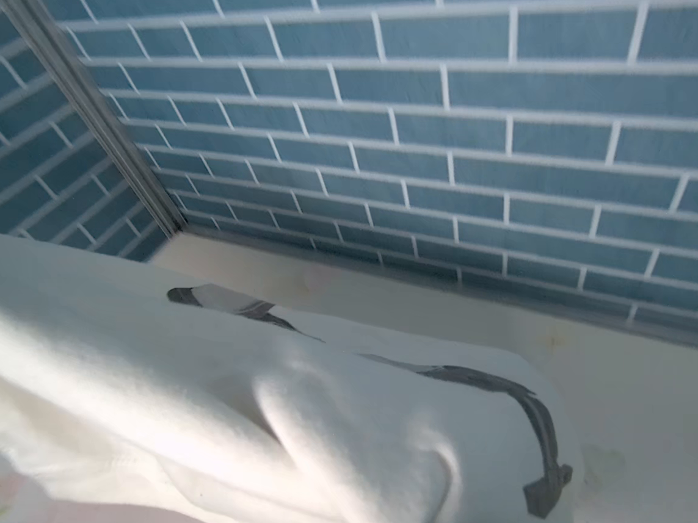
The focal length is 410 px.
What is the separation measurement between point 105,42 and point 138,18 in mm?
89

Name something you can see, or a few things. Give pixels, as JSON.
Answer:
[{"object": "cloth", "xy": [121, 382]}]

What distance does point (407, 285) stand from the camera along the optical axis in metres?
0.561

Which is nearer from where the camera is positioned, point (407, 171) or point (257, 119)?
point (407, 171)

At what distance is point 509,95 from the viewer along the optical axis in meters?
0.378

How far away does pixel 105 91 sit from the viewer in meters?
0.691

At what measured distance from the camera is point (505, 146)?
1.347 feet

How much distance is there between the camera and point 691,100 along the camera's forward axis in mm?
305

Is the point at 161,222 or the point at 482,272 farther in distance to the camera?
the point at 161,222

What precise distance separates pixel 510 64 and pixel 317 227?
1.204 ft

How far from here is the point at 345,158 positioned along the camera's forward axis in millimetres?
534

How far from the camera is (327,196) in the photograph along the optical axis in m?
0.597

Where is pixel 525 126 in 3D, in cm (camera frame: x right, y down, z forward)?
(17.0, -11.9, 38.9)

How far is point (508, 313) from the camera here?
1.599ft

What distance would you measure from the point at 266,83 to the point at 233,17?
65mm

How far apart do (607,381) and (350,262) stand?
1.271ft

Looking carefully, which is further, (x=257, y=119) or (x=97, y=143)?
(x=97, y=143)

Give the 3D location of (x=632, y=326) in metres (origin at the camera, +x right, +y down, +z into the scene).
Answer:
(0.333, 0.071, 0.442)
